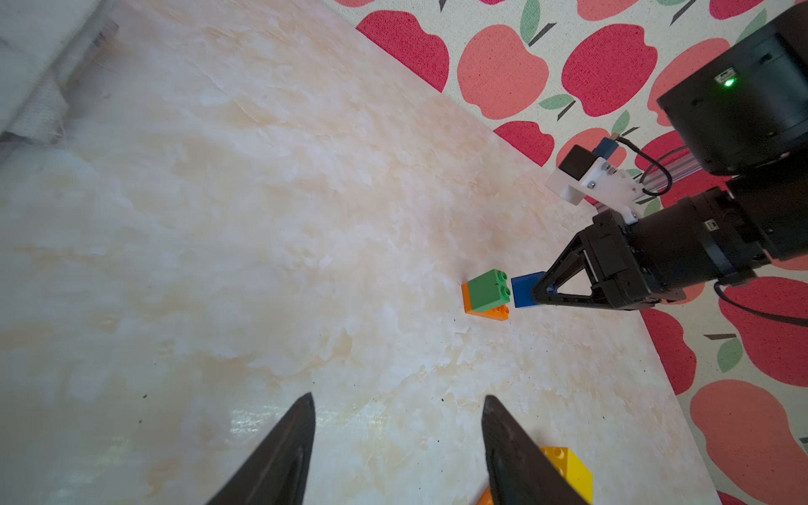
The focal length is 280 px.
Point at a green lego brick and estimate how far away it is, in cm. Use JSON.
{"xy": [489, 293], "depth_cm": 29.2}
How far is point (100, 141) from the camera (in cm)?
17.9
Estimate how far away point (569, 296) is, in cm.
24.7
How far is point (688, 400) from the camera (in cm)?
60.1
